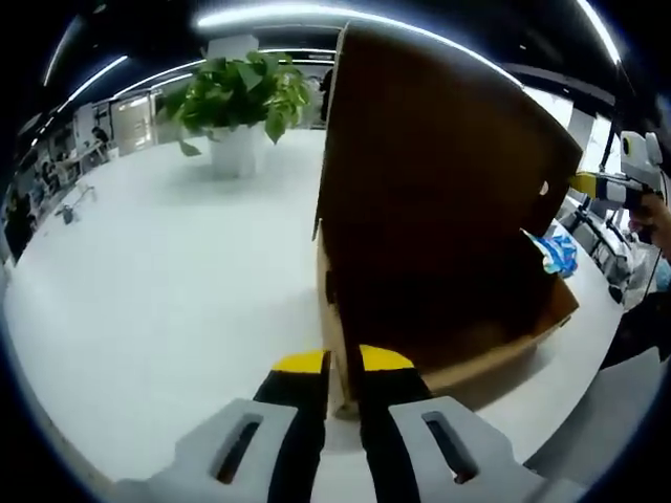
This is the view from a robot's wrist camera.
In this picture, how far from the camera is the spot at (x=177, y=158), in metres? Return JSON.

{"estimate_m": 0.572}

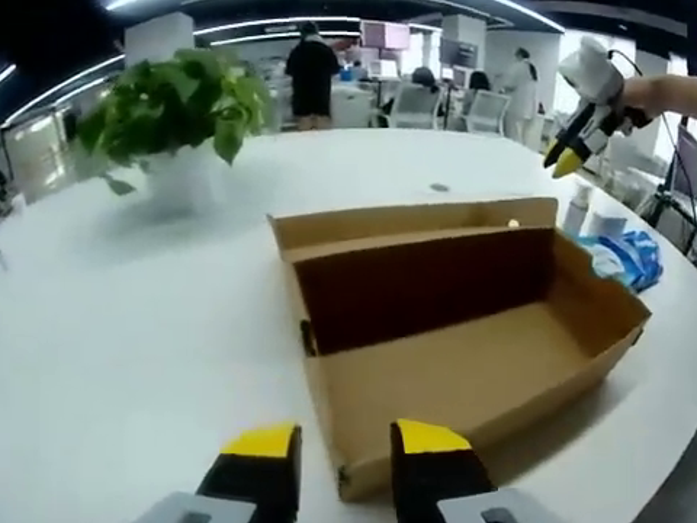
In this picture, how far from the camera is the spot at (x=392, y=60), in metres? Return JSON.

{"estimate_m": 2.988}

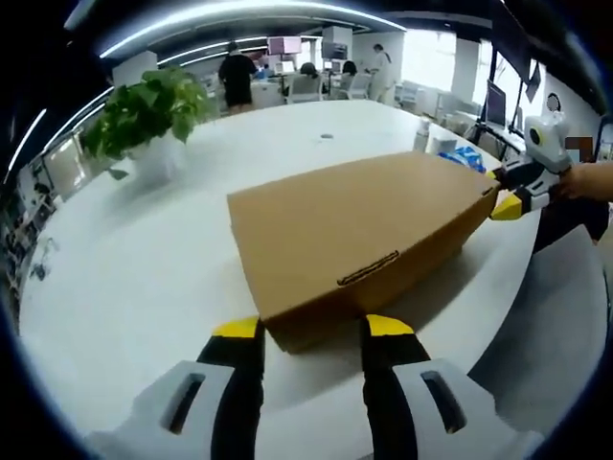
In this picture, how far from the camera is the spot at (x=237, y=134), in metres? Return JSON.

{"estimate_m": 0.609}

